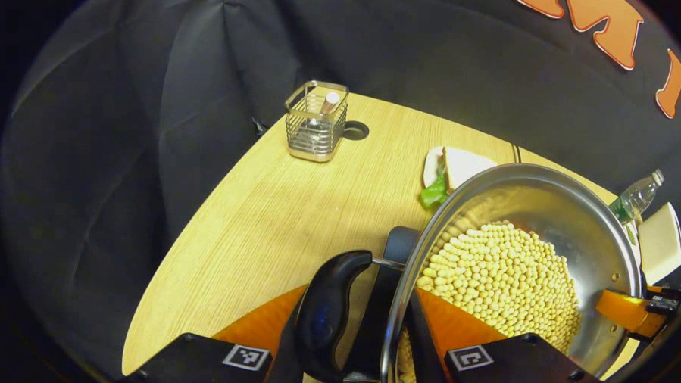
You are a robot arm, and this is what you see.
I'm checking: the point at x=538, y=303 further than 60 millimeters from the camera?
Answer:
Yes.
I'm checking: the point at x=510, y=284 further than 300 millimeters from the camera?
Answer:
No.
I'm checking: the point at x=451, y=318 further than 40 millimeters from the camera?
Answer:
Yes.
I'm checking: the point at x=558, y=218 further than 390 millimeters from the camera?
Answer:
No.
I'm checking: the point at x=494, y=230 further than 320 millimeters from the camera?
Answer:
No.
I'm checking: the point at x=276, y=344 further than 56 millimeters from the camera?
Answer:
Yes.
